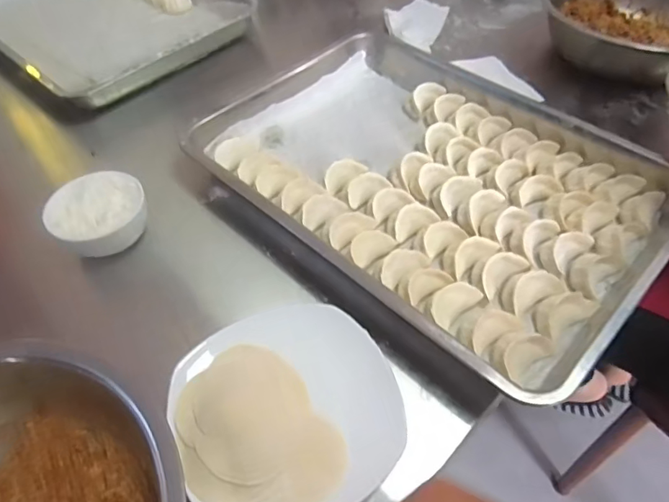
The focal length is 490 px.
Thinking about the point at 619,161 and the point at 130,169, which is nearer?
the point at 619,161

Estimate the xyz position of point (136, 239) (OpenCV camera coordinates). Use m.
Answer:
(-0.213, -0.012, 0.531)

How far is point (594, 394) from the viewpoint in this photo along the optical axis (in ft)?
3.151

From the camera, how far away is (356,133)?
0.646 metres

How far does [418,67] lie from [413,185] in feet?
0.713

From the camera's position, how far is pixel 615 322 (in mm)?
398

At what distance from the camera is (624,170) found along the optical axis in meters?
0.552

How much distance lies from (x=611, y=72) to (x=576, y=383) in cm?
48.0

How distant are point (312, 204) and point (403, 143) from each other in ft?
0.564

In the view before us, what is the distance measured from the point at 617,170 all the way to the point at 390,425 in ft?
1.313

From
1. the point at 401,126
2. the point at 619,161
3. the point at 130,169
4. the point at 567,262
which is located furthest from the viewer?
the point at 130,169

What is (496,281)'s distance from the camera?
1.549 feet

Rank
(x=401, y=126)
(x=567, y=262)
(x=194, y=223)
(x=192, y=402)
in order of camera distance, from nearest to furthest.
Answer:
(x=192, y=402) < (x=567, y=262) < (x=401, y=126) < (x=194, y=223)

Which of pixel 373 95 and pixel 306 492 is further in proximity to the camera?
pixel 373 95

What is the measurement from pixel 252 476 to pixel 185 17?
0.786m

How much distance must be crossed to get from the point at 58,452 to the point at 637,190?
62.0cm

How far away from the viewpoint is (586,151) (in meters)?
0.576

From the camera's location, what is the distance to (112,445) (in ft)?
1.227

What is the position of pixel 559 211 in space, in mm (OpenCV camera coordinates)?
(237, -41, 517)

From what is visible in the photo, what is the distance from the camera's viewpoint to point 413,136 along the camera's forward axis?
645mm

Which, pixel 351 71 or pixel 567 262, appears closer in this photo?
pixel 567 262

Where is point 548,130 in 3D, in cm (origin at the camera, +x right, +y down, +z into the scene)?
(26.1, -14.6, 60.0)

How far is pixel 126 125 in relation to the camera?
75.3 centimetres
